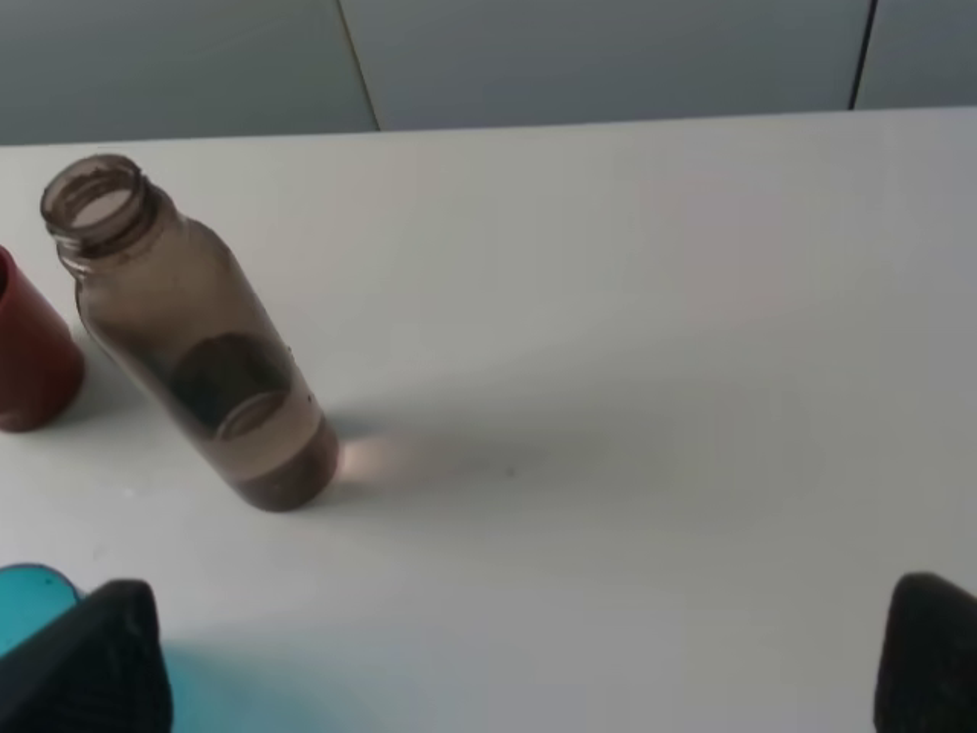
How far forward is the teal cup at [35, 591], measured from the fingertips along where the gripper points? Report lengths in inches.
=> 9.7 in
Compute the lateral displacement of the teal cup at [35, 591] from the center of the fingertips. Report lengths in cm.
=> Left: 19.4 cm
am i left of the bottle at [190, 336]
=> No
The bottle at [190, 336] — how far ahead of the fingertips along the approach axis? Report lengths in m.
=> 0.262 m
